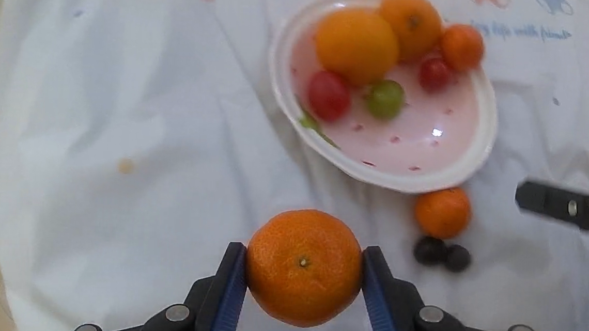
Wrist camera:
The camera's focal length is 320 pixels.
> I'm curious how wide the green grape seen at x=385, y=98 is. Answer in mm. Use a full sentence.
The real-world width of the green grape seen at x=385, y=98 is close to 29 millimeters.
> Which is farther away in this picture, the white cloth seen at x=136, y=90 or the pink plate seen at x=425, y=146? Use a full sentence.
Given the white cloth seen at x=136, y=90 and the pink plate seen at x=425, y=146, the farther one from the lens is the pink plate.
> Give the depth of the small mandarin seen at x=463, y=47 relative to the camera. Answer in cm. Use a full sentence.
From the lens, the small mandarin seen at x=463, y=47 is about 23.0 centimeters away.
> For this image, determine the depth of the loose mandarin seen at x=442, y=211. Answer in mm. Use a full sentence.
The depth of the loose mandarin seen at x=442, y=211 is 203 millimeters.
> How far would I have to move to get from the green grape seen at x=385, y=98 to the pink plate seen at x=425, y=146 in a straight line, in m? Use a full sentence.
The 3D distance between the green grape seen at x=385, y=98 and the pink plate seen at x=425, y=146 comes to 0.054 meters.
